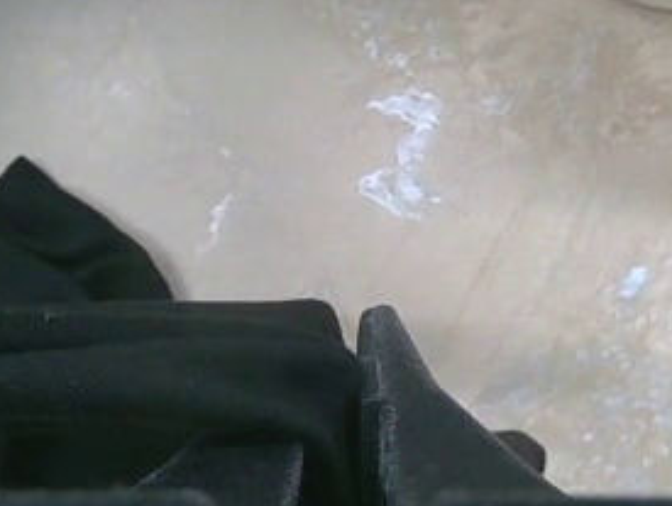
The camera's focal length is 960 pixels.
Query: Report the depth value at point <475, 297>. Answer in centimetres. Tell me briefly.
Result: Relative to the camera, point <475, 297> sits at a depth of 42.6 cm.
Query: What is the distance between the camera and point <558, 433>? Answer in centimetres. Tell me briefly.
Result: From the viewpoint of this photo, point <558, 433> is 41.5 cm away.
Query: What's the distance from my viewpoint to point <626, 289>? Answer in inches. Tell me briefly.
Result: Measured from the camera, point <626, 289> is 16.5 in away.
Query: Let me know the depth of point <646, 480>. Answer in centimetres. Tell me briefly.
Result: The depth of point <646, 480> is 40.9 cm.
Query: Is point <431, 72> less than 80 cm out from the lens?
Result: yes
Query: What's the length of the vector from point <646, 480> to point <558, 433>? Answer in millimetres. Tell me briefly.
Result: Between point <646, 480> and point <558, 433>, the distance is 42 mm.
